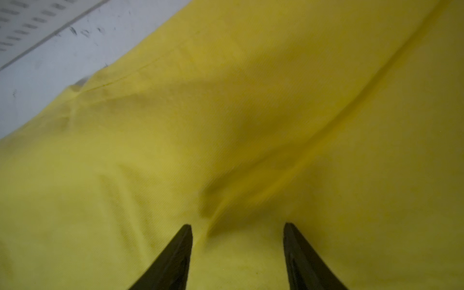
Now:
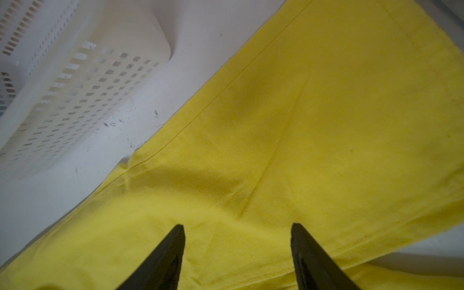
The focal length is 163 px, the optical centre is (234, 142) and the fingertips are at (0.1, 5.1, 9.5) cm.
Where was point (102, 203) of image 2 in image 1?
[27, 141]
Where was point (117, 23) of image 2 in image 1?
out of view
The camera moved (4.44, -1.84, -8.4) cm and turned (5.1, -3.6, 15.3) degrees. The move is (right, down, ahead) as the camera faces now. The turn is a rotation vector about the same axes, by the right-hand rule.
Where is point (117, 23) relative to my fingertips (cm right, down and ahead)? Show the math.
In image 1: out of view, so can't triangulate
Depth ≈ 11.0 cm
Right of the camera ≈ -8.0 cm
Down from the camera ≈ -7.5 cm
Offset = (right, down, depth) − fingertips = (-8.0, -7.5, 11.0) − (0.1, 5.1, 9.5) = (-8.1, -12.6, 1.5) cm
Is that point where the fingertips would close? no
